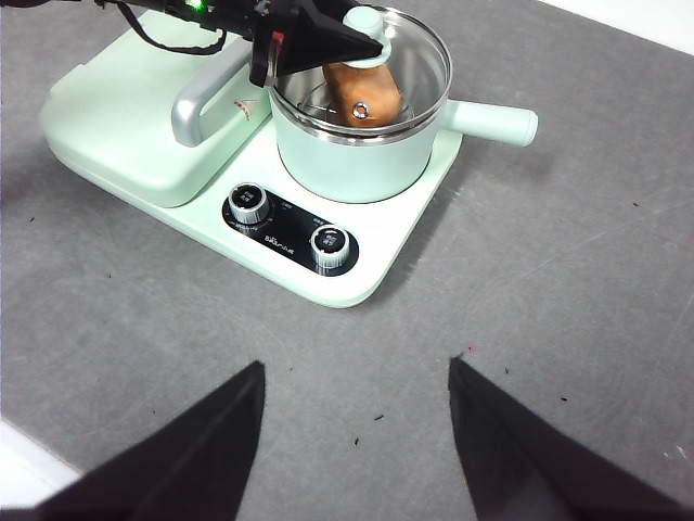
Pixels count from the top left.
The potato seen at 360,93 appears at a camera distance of 16.3 inches.
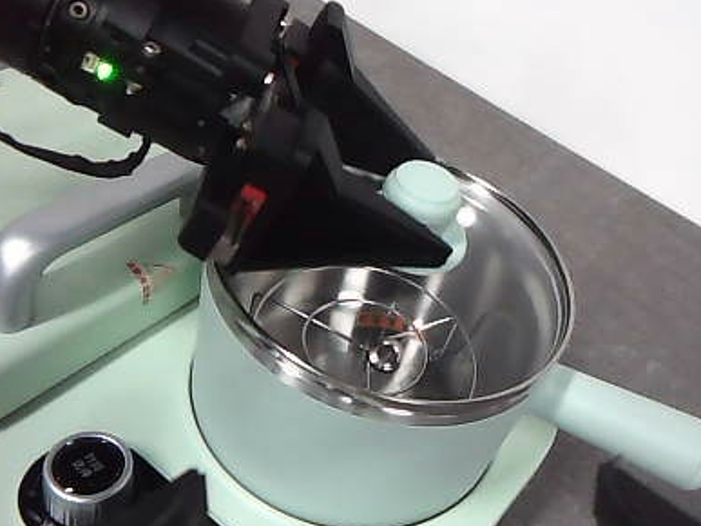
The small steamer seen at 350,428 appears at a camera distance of 11.7 inches.
